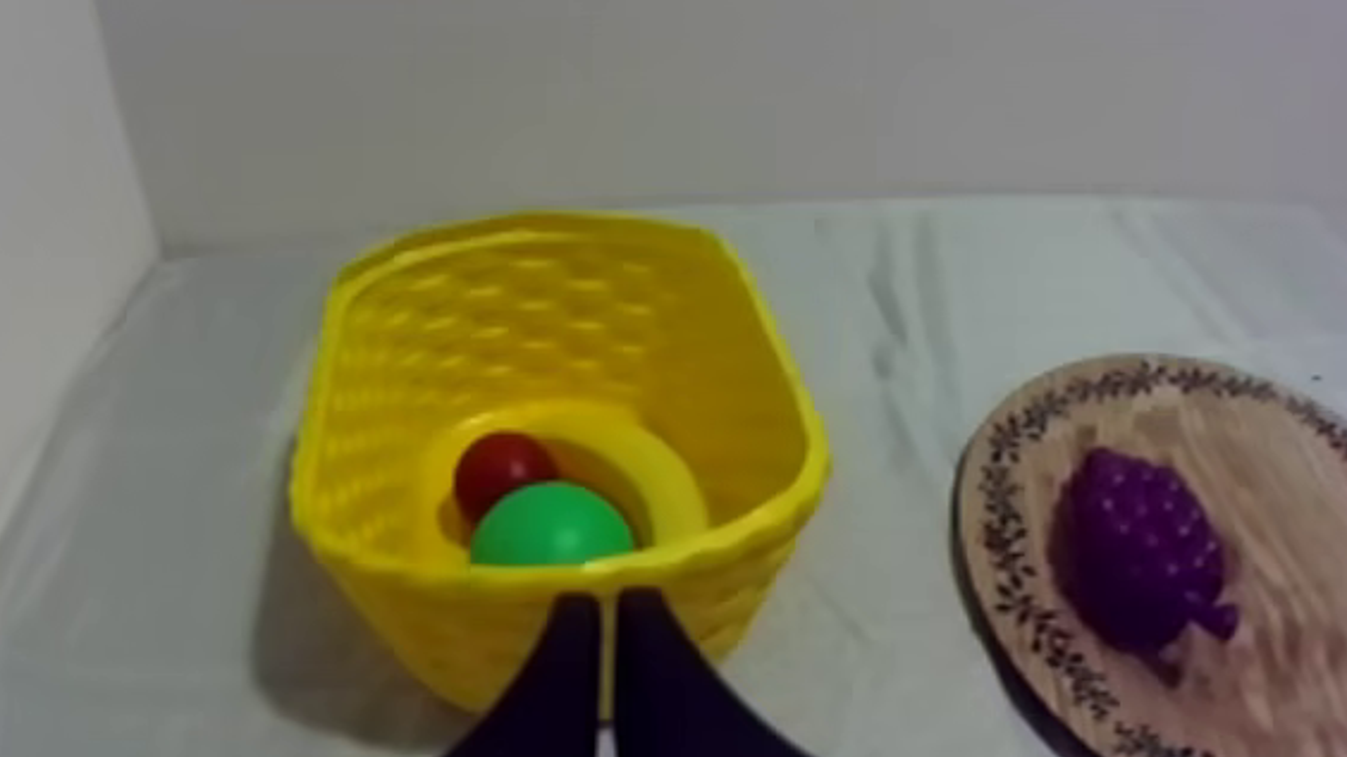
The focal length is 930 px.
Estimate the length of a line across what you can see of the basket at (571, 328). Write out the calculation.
Actual size: about 19.3 cm
Opposite edges: (293, 506), (806, 392)
Apparent size = sqrt((806 - 293)^2 + (506 - 392)^2) = 526 px
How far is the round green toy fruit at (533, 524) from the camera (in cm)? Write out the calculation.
Actual size: about 6.0 cm
Opposite edges: (478, 524), (626, 524)
Apparent size = 626 - 478 = 148 px
Distance = focal length * actual size / apparent size = 930 * 6.0 / 148 = 37.7 cm
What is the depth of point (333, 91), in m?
0.66
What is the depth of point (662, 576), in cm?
29.3
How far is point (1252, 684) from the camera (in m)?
0.32
